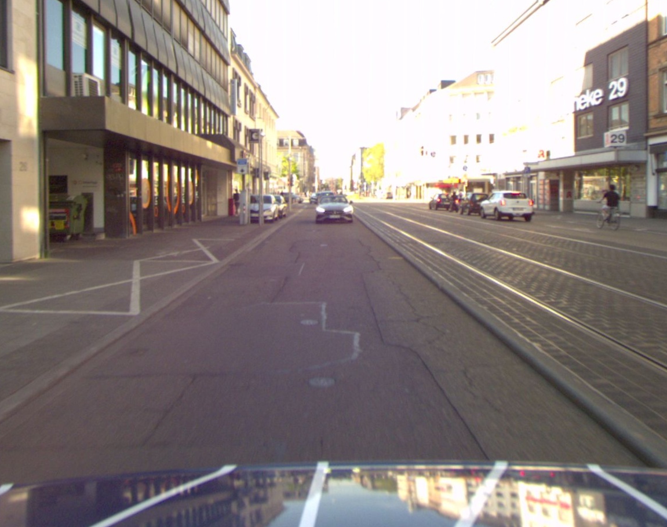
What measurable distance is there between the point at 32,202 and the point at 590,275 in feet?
37.8

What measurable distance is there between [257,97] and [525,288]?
4149 centimetres

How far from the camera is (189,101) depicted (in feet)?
79.2

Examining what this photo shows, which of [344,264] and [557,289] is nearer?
[557,289]

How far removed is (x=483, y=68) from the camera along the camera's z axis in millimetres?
75291

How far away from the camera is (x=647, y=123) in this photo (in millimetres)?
26760

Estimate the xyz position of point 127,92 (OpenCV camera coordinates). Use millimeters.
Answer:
(-6749, -5629, 16636)

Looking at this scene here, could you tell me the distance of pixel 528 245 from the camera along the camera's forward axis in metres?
14.1

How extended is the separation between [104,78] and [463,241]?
11701 mm

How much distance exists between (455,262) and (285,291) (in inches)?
159

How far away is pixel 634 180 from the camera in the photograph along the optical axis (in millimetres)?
28331

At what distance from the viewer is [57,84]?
12.3 m

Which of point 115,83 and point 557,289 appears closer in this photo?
point 557,289

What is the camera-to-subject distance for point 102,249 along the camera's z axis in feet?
49.2

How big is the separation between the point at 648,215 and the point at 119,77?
26.0m

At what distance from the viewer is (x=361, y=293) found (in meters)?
8.54

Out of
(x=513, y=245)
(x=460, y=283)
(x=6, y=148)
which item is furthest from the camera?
(x=513, y=245)

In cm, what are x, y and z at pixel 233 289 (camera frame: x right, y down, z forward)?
(-179, 42, 953)

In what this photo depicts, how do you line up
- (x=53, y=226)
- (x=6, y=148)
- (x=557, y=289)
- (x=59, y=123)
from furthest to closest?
(x=53, y=226) > (x=59, y=123) > (x=6, y=148) > (x=557, y=289)

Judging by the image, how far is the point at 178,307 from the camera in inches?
323

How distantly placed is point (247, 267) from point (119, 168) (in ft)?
24.5

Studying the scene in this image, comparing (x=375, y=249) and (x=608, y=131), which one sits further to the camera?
(x=608, y=131)

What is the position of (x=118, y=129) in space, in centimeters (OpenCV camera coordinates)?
(-519, -326, 1234)
